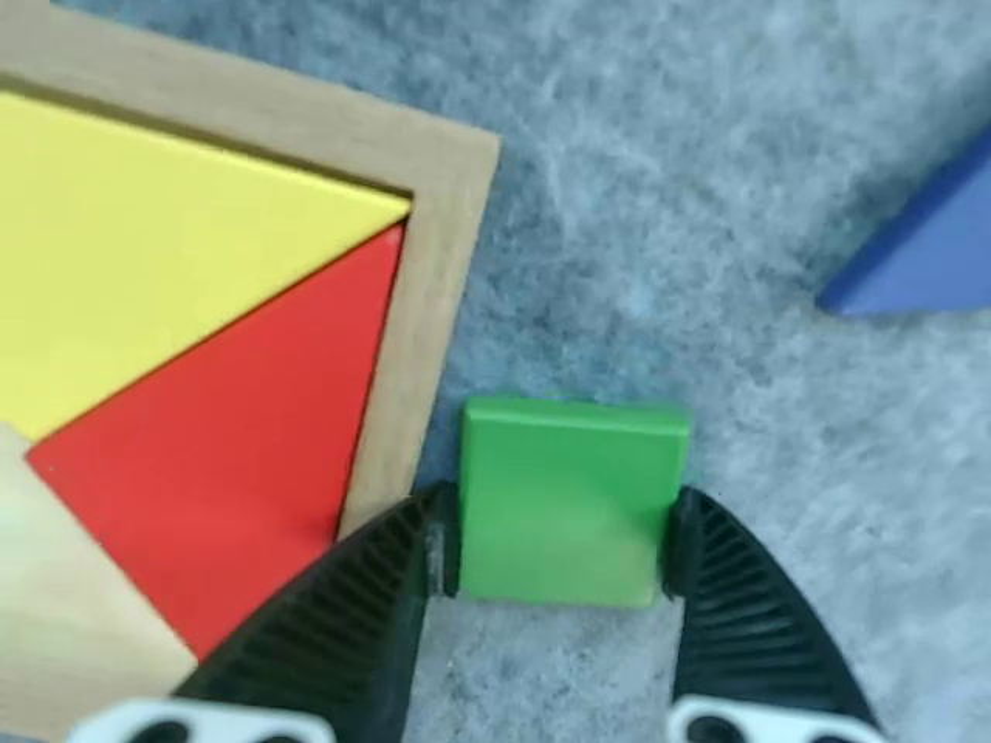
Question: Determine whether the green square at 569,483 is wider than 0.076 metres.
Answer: nope

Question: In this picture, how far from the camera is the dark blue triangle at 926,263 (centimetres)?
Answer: Around 9.6 centimetres.

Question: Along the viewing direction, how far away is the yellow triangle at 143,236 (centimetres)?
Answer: About 9.6 centimetres from the camera.

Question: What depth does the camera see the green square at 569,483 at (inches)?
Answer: About 4.3 inches.

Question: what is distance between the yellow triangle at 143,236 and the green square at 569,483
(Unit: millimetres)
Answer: My estimate is 71 millimetres.

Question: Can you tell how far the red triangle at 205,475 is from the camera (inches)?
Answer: Its depth is about 4.3 inches.

